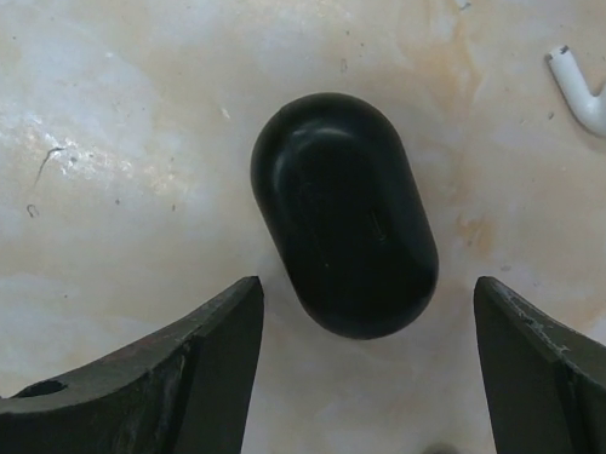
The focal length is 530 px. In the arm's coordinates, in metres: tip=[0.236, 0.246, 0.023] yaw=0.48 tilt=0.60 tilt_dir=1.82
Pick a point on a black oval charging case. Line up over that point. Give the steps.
Black oval charging case: at (337, 195)
Spot straight below the gripper: (368, 295)
Error right in the image ≈ -0.010 m
Error up in the image ≈ 0.033 m
Image right, in the arm's axes = (cos(yaw), sin(yaw)) = (cos(0.48), sin(0.48)) = (0.887, 0.462)
Image up, in the arm's axes = (-sin(yaw), cos(yaw)) = (-0.462, 0.887)
Move = error right × image right + error up × image up = -0.010 × (0.887, 0.462) + 0.033 × (-0.462, 0.887) = (-0.024, 0.025) m
Goal = tip + move = (0.236, 0.246) + (-0.024, 0.025) = (0.212, 0.271) m
Distance to move = √((-0.024)² + 0.025²) = 0.035 m
Lined up before the move (within 0.02 m)? 0.035 ≥ 0.02, so no
